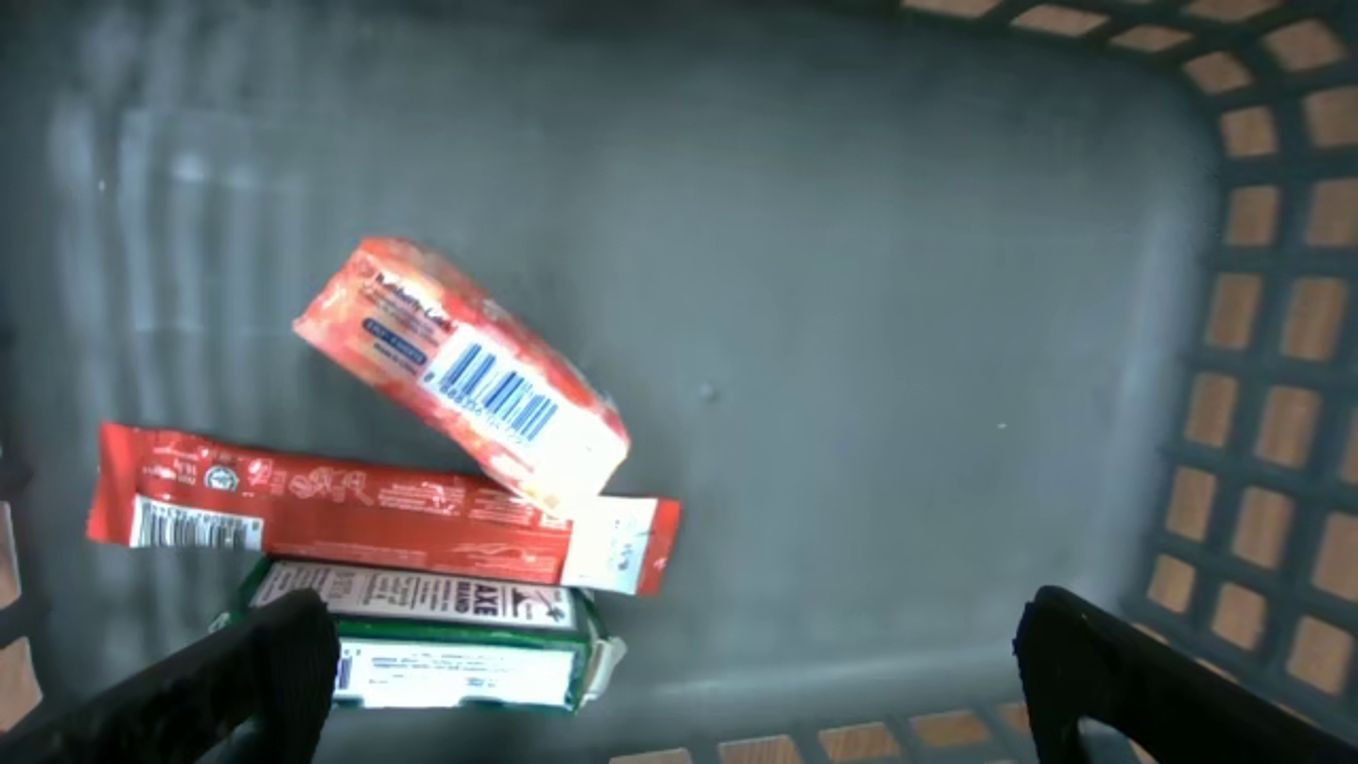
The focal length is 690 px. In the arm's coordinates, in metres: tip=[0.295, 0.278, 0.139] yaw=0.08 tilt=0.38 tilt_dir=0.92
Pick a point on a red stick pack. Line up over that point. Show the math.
Red stick pack: at (196, 491)
Where the gripper would land: (599, 477)
Gap right in the image ≈ -0.101 m
Gap up in the image ≈ -0.012 m
Image right, in the arm's axes = (cos(yaw), sin(yaw)) = (cos(0.08), sin(0.08)) = (0.997, 0.080)
Image up, in the arm's axes = (-sin(yaw), cos(yaw)) = (-0.080, 0.997)
Move = gap right × image right + gap up × image up = -0.101 × (0.997, 0.080) + (-0.012) × (-0.080, 0.997) = (-0.100, -0.020) m
Target = tip + move = (0.295, 0.278) + (-0.100, -0.020) = (0.195, 0.258) m
Length of the move = √((-0.100)² + (-0.020)²) = 0.102 m
Lined up before moving (within 0.02 m)? 0.102 ≥ 0.02, so no
